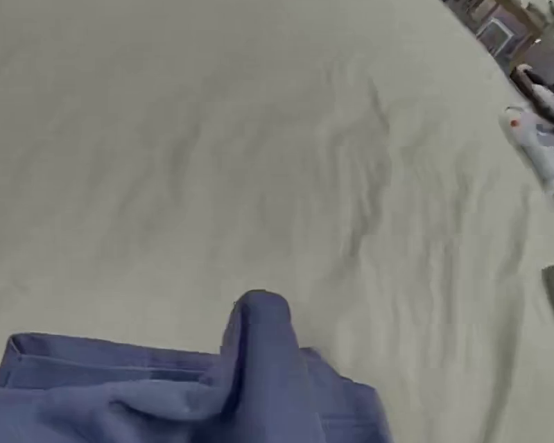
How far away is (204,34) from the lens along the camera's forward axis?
318 millimetres

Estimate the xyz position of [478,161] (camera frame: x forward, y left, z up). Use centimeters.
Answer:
(43.2, -23.5, 8.2)

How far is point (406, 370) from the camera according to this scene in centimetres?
22.1

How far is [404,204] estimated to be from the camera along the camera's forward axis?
307 millimetres

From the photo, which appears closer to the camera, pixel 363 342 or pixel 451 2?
pixel 363 342

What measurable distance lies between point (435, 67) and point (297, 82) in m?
0.333

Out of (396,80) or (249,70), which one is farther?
(396,80)

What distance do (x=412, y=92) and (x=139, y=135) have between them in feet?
1.112

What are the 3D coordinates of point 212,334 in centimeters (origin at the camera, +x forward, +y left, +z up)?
(17.9, 3.1, -5.3)

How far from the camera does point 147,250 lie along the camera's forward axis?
18.8cm

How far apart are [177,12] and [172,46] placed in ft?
0.213

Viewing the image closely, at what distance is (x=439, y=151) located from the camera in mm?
389

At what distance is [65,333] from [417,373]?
20.1cm

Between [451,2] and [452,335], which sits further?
[451,2]

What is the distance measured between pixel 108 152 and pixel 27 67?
0.096 meters

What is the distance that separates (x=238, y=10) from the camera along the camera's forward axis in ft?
1.223

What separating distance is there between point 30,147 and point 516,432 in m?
0.378

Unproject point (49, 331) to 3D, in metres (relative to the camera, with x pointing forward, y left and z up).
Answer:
(0.145, 0.097, -0.042)

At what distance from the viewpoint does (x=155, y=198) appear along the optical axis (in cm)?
20.6

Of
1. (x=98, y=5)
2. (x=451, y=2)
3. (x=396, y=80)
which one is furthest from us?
(x=451, y=2)

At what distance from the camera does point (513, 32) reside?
3.338 metres

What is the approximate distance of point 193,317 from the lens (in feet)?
0.588

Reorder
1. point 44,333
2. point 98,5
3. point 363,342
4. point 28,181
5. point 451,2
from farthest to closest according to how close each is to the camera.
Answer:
point 451,2 → point 98,5 → point 363,342 → point 28,181 → point 44,333
